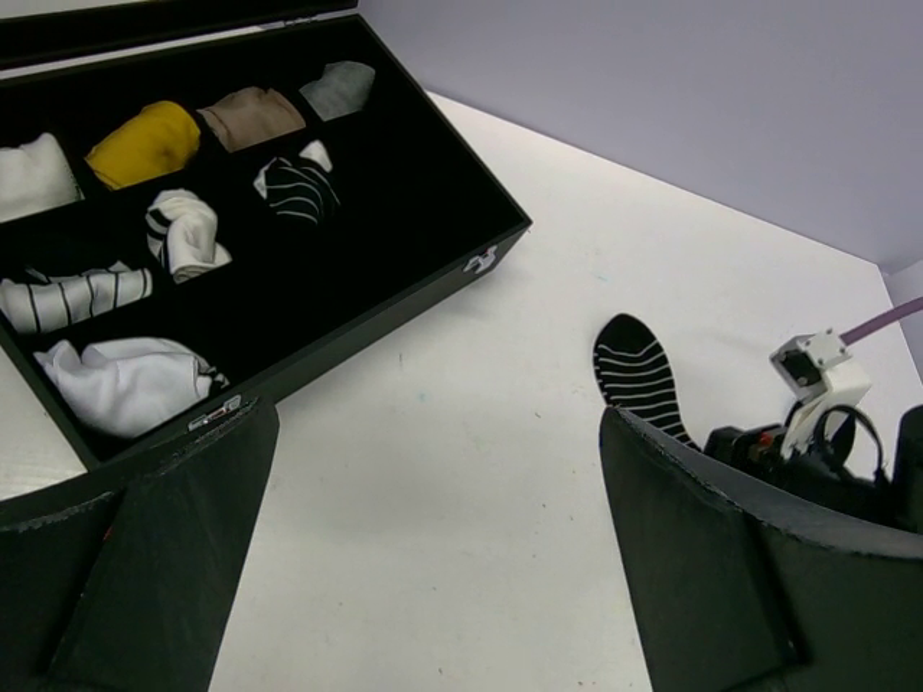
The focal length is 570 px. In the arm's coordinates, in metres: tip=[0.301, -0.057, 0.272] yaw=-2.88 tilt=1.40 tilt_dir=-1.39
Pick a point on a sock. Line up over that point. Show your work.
Sock: at (636, 382)
Spot straight below the gripper: (283, 554)
Error right in the image ~ 0.299 m
Error up in the image ~ 0.177 m
Image right, in the arm's axes = (cos(yaw), sin(yaw)) = (cos(-2.88), sin(-2.88)) = (-0.966, -0.259)
Image up, in the arm's axes = (-sin(yaw), cos(yaw)) = (0.259, -0.966)
Move = error right * image right + error up * image up = 0.299 * (-0.966, -0.259) + 0.177 * (0.259, -0.966) = (-0.243, -0.248) m
Goal = tip + move = (0.301, -0.057) + (-0.243, -0.248) = (0.058, -0.305) m
Distance to move = sqrt((-0.243)**2 + (-0.248)**2) = 0.347 m
Lined up before moving (within 0.02 m)? 0.347 >= 0.02, so no
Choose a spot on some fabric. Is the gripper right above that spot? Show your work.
Fabric: at (155, 144)
Spot straight below the gripper: (283, 554)
Error right in the image ~ -0.137 m
Error up in the image ~ 0.254 m
Image right, in the arm's axes = (cos(yaw), sin(yaw)) = (cos(-2.88), sin(-2.88)) = (-0.966, -0.259)
Image up, in the arm's axes = (-sin(yaw), cos(yaw)) = (0.259, -0.966)
Move = error right * image right + error up * image up = -0.137 * (-0.966, -0.259) + 0.254 * (0.259, -0.966) = (0.198, -0.210) m
Goal = tip + move = (0.301, -0.057) + (0.198, -0.210) = (0.499, -0.267) m
Distance to move = sqrt(0.198**2 + (-0.210)**2) = 0.289 m
Lined up (within 0.02 m)? 0.289 >= 0.02, so no
